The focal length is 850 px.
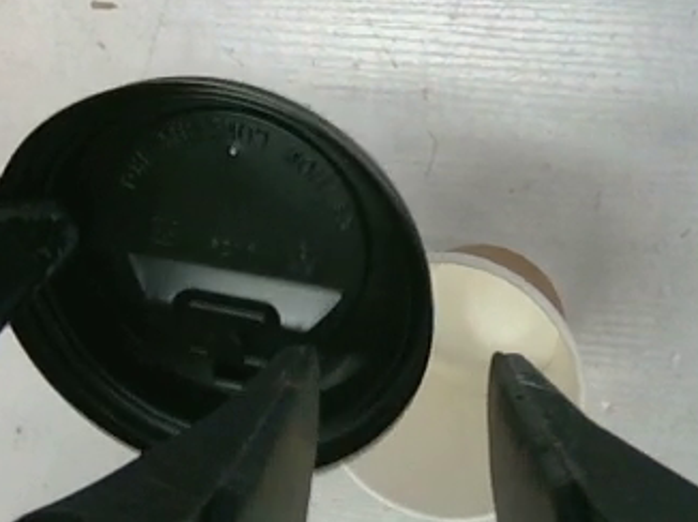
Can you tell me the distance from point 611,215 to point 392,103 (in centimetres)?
9.8

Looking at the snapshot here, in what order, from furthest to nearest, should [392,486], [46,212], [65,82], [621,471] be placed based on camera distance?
1. [65,82]
2. [392,486]
3. [46,212]
4. [621,471]

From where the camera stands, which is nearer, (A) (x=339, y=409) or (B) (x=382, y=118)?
(A) (x=339, y=409)

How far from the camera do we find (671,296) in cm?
32.2

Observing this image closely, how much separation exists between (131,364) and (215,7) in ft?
0.676

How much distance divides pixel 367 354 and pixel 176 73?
0.226 metres

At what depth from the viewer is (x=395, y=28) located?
0.335 meters

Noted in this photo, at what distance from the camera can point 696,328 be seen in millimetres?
321

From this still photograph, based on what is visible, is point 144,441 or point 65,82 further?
point 65,82

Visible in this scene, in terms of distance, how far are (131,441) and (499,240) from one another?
0.188m

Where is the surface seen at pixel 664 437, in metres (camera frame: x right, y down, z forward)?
(0.128, 0.072, 0.333)

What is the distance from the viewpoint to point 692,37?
30.2 centimetres

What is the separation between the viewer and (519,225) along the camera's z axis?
335mm

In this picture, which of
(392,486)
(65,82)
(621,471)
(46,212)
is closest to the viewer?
(621,471)

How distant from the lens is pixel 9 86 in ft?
1.289

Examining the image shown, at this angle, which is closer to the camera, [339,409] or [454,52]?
[339,409]

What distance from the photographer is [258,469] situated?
0.302 feet

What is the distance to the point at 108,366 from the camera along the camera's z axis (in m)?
0.195

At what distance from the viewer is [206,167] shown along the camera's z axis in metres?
0.174

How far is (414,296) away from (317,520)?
9.81 inches

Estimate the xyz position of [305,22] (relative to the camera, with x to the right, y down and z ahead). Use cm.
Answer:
(-1.7, -9.7, 34.6)

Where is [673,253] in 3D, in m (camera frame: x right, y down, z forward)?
(0.126, -0.003, 0.319)

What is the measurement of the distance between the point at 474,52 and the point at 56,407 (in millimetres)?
260
